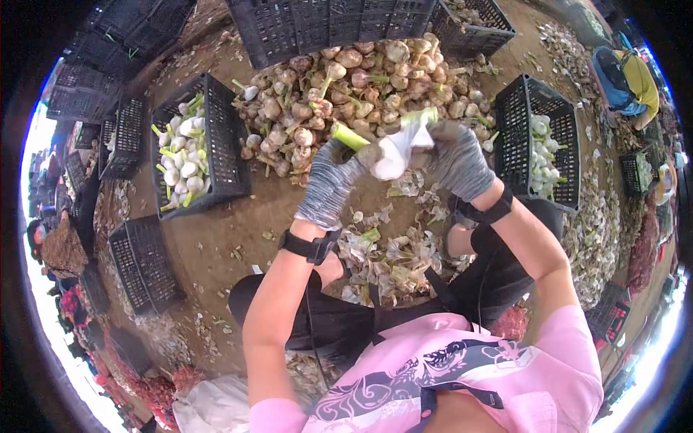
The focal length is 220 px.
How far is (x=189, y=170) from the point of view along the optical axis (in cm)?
52.7

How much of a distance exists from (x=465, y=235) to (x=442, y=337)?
450 millimetres

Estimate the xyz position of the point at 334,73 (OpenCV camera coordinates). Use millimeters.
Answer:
(-55, -371, 464)

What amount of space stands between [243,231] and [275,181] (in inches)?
8.93

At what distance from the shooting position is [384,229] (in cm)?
75.2

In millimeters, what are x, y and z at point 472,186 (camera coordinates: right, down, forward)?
(147, -44, 251)

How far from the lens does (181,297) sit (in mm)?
859

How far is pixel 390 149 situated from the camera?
262 millimetres

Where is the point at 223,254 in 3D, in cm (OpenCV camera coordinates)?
(-53.4, 13.2, 77.4)

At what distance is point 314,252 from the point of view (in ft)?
0.936

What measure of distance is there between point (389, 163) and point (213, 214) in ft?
2.589

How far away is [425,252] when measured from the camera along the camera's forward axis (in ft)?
2.321

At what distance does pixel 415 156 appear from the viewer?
259 mm

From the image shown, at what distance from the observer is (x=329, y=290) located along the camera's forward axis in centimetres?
74.1

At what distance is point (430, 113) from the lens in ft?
0.859

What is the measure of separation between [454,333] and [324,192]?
29.5 cm
